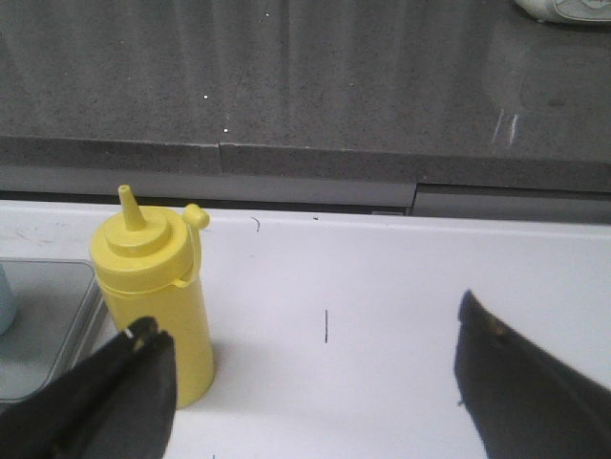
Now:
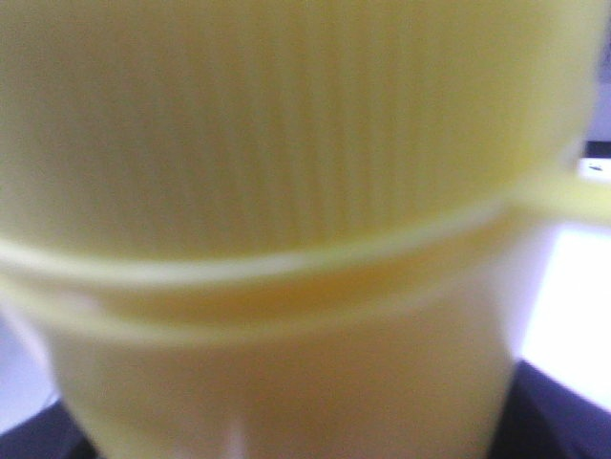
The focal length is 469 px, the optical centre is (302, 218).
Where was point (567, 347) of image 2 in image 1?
[278, 301]
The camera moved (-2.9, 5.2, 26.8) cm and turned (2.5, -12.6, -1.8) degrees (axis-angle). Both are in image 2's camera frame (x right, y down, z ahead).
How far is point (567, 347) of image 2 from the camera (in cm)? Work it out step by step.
Same point in image 1: (278, 301)
Lens distortion: small
Without the rotation = (278, 301) rotated by (-2.5, 12.6, 1.8) degrees = (379, 324)
Parallax in x = 379 − 567 = -188 px
Pixels from centre = 379 − 302 = 77 px
Depth = (focal length × move right − pixels from centre × move ahead) ÷ parallax = (469 × (-2.9) − 77 × 26.8) ÷ (-188) = (-1360.1 − 2063.6) ÷ (-188) = -3423.7 ÷ (-188) = 18.2 cm
